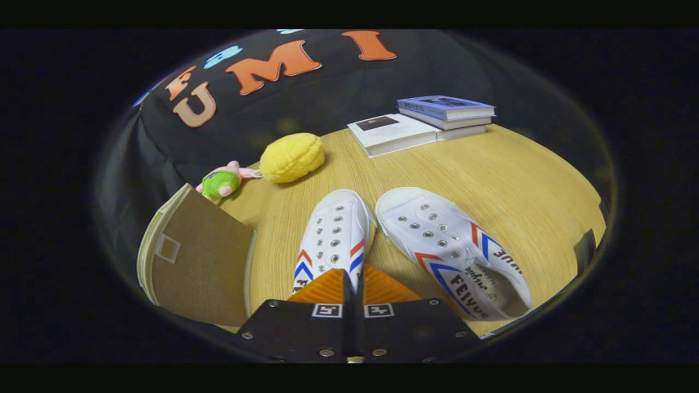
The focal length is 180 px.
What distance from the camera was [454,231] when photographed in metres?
0.148

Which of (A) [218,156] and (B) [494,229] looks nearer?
(B) [494,229]

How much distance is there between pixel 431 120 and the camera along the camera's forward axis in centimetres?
36.2

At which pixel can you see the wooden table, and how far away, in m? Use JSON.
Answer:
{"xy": [491, 180], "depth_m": 0.222}

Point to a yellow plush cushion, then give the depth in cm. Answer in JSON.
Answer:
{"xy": [292, 157], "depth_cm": 32.7}

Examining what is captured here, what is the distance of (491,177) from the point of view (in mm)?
227

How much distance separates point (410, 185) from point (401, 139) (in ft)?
0.496

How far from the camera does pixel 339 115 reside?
26.00 inches

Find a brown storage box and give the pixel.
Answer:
(199, 262)

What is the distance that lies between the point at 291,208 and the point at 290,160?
0.111 m

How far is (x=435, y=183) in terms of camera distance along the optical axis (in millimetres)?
254

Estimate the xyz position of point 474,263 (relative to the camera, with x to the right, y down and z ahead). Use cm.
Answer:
(10.1, 5.8, 11.9)

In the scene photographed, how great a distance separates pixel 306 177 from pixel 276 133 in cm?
47.5

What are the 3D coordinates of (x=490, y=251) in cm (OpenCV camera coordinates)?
(11.7, 4.7, 11.7)

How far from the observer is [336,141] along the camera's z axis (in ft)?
1.671

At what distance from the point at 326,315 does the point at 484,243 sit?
0.461 ft

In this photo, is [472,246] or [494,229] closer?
[472,246]

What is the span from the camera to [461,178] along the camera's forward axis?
0.245 metres

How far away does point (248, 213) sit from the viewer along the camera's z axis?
340mm

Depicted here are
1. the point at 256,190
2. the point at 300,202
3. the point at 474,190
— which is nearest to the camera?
the point at 474,190
